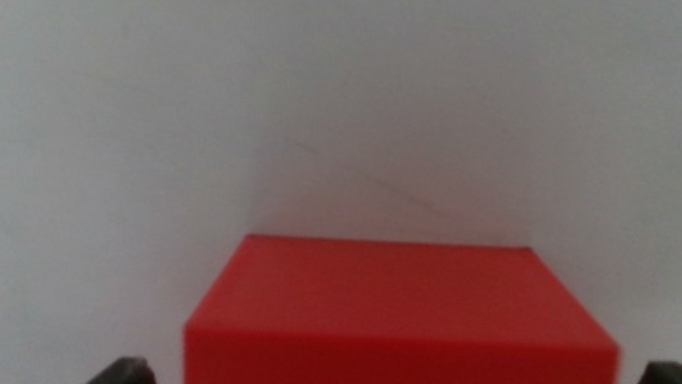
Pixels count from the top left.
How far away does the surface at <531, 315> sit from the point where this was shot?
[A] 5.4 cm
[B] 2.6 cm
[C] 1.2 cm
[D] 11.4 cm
[D] 11.4 cm
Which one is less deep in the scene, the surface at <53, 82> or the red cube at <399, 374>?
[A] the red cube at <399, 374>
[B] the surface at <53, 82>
[A] the red cube at <399, 374>
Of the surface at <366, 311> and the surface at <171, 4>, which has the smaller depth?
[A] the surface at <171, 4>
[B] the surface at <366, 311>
[B] the surface at <366, 311>
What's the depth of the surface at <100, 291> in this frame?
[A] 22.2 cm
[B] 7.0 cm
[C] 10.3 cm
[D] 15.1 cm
[D] 15.1 cm
